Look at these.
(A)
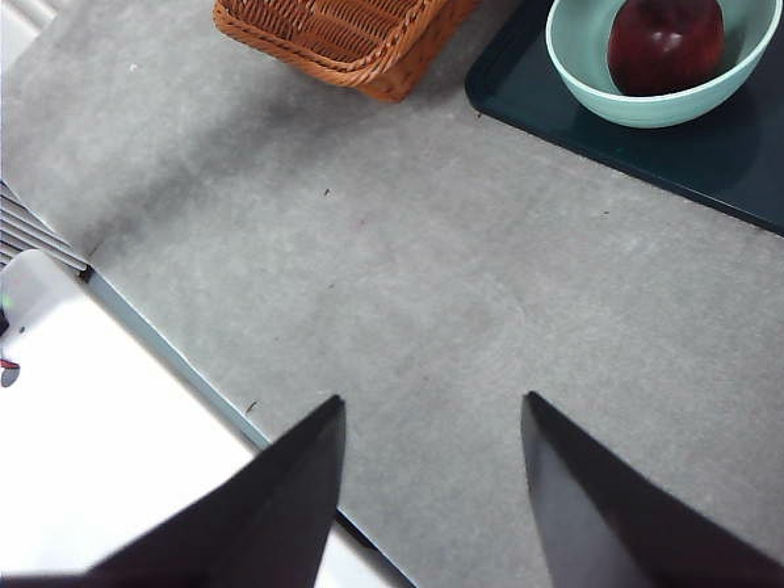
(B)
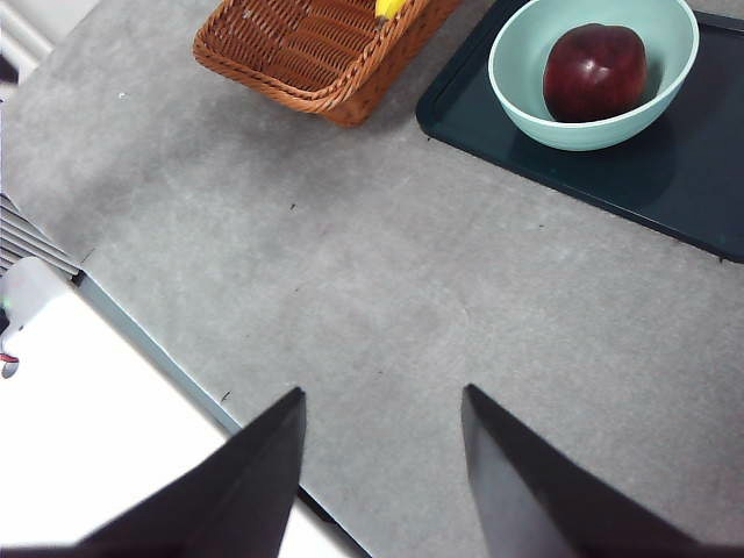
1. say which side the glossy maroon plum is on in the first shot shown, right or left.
Right
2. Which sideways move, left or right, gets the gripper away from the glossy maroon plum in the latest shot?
Left
